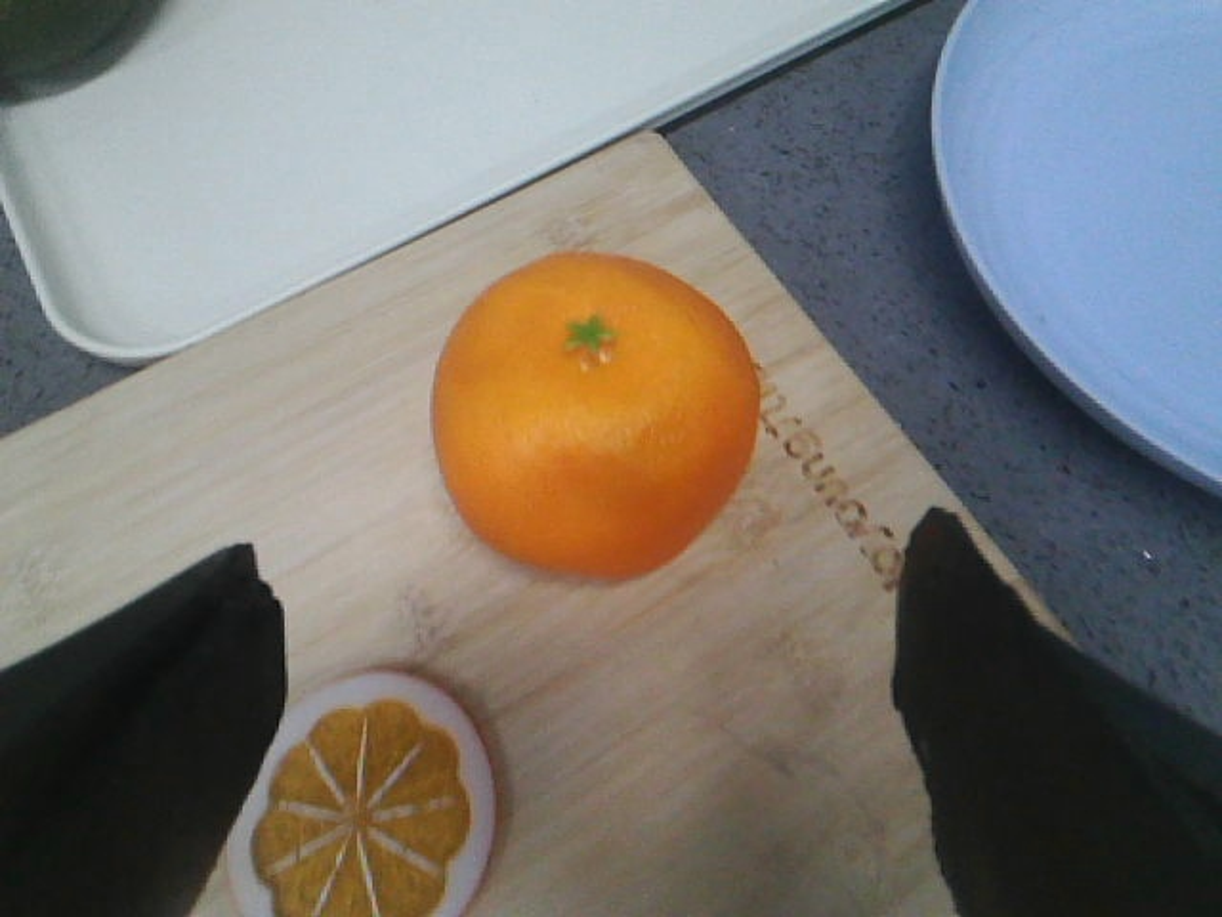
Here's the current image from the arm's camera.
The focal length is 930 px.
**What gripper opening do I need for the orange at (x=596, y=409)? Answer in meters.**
approx. 0.072 m

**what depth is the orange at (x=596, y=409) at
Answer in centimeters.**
approx. 18.9 cm

